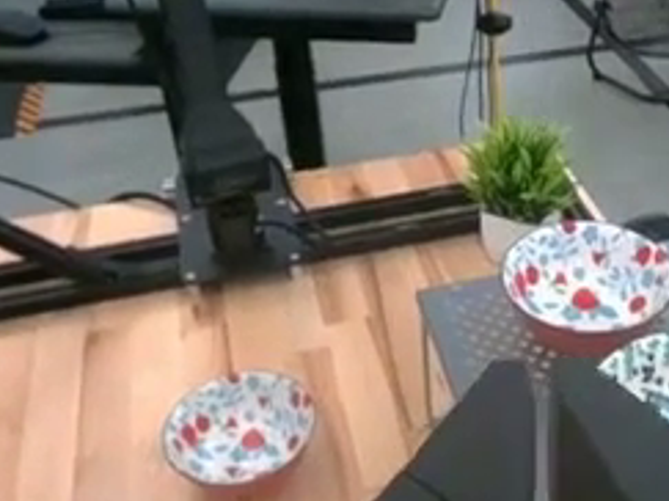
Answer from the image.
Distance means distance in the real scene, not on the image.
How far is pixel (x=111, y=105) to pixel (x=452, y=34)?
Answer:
4 feet
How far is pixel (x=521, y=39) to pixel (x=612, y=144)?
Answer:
3 feet
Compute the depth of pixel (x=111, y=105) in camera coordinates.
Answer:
10 feet
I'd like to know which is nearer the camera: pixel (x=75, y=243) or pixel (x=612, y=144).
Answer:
pixel (x=75, y=243)
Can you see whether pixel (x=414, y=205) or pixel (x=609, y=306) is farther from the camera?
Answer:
pixel (x=414, y=205)
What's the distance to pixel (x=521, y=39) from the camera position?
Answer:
11 feet
